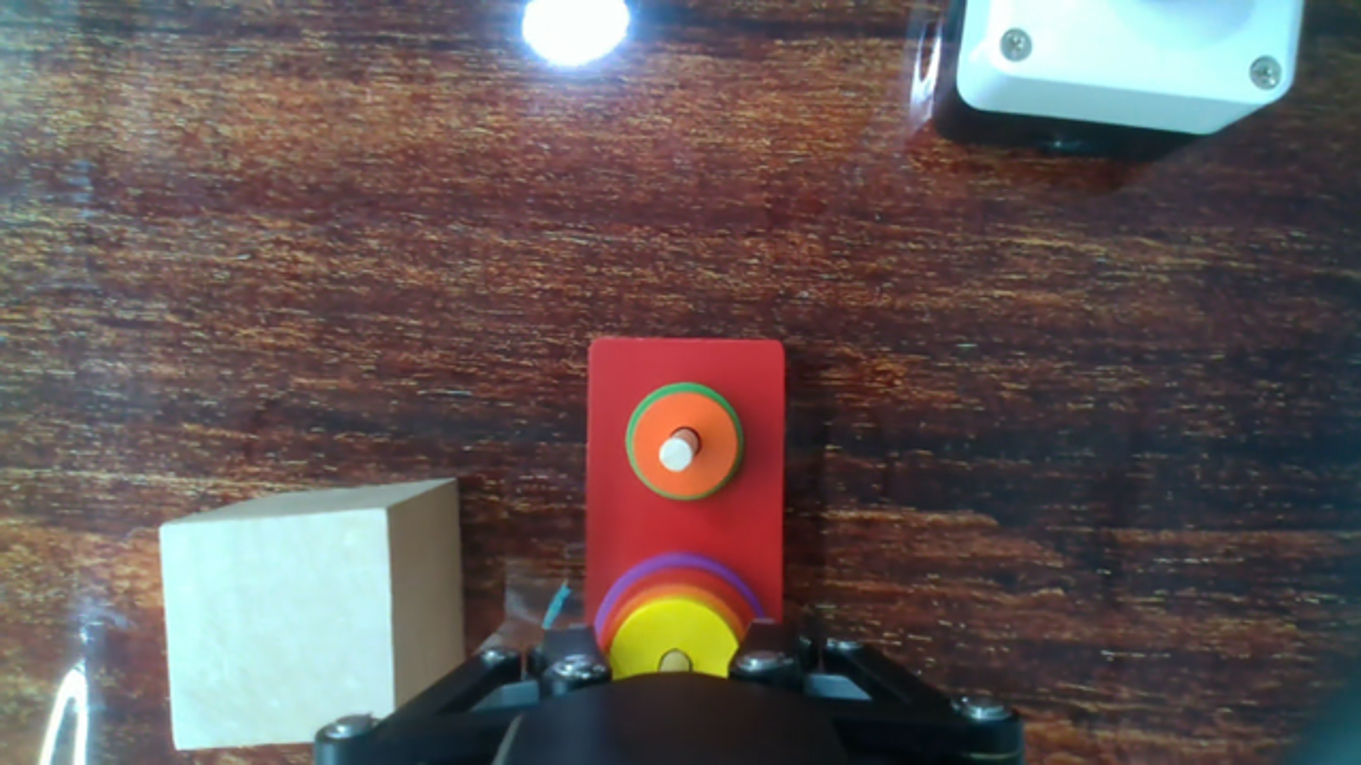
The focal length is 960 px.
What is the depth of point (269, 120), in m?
0.305
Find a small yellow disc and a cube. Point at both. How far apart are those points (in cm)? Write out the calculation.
Small yellow disc: pixel (673, 623), depth ≈ 26.0 cm
Cube: pixel (313, 574), depth ≈ 24.2 cm
Gap in the image plane ≈ 9.1 cm
Depth gap = 26.0 - 24.2 = 1.8 cm
Distance = sqrt(gap in the image plane^2 + depth gap^2) = sqrt(9.1^2 + 1.8^2) = 9.3 cm
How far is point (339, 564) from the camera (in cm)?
24.1
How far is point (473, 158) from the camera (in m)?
0.302
